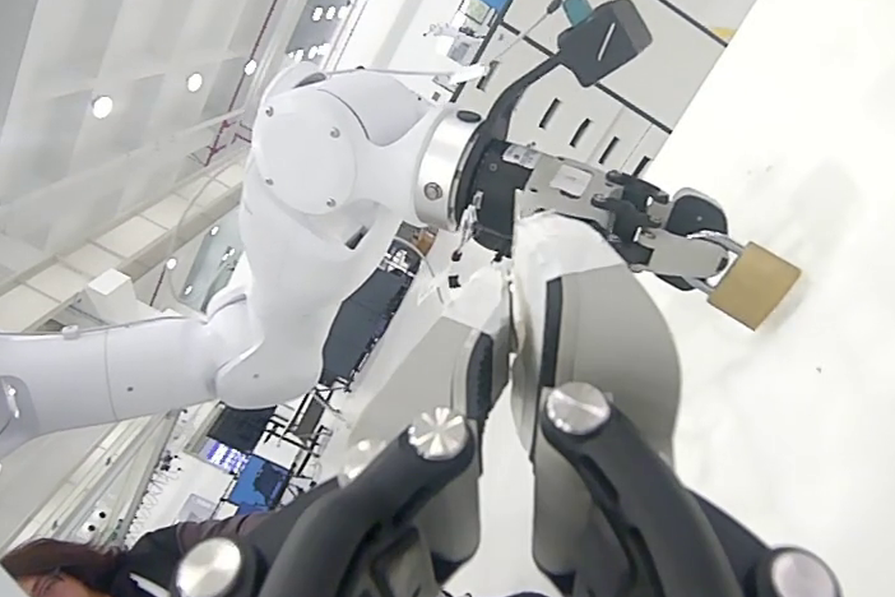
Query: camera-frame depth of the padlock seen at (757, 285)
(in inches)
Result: ~14.0 inches
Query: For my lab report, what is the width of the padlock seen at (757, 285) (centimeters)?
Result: ~3.5 centimeters
